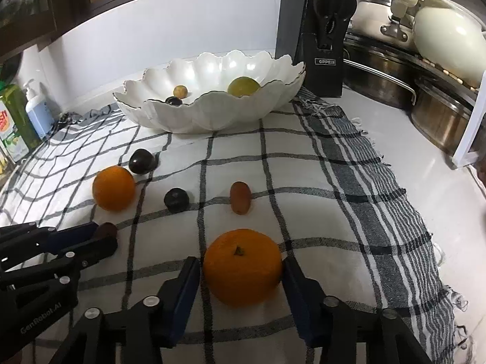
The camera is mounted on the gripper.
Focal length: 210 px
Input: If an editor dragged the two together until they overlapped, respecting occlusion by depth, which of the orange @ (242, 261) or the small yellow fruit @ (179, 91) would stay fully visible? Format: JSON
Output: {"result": "the orange"}
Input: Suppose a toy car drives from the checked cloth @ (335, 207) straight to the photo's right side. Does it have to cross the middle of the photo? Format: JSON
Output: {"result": "no"}
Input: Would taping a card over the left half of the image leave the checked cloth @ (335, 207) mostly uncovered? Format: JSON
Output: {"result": "yes"}
